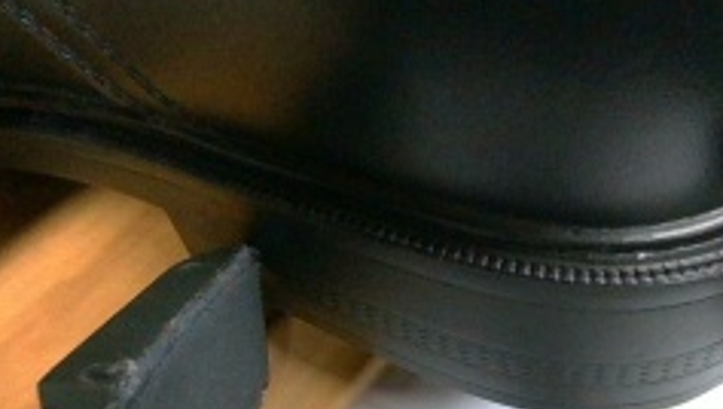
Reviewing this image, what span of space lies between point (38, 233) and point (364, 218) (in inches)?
3.99

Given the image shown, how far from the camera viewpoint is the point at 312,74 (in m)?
0.07

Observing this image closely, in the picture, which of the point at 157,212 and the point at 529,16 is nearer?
the point at 529,16

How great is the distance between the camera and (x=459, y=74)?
2.42 inches

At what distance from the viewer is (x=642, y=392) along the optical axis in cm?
7.7

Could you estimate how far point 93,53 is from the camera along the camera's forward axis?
88 millimetres

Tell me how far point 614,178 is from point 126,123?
0.07m

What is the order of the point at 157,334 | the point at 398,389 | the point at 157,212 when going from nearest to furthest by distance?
the point at 157,334, the point at 398,389, the point at 157,212

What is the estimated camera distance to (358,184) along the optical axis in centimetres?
8.0

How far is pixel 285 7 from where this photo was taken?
6.6 centimetres

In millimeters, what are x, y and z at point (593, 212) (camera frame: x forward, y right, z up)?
(67, 24, -1)

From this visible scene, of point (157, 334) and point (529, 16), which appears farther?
point (157, 334)

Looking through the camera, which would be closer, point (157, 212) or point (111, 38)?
point (111, 38)

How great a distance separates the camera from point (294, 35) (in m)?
0.07

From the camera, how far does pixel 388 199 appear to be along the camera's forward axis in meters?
0.08

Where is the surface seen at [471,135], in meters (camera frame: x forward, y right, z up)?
(0.066, 0.011, 0.007)

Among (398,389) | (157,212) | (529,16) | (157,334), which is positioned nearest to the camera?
(529,16)

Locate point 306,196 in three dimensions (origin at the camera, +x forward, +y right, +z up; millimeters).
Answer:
(83, -6, 1)

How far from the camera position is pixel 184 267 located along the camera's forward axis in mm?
90

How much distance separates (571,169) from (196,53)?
0.04 metres

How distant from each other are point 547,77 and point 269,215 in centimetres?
4.2

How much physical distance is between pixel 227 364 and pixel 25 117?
4.6 cm
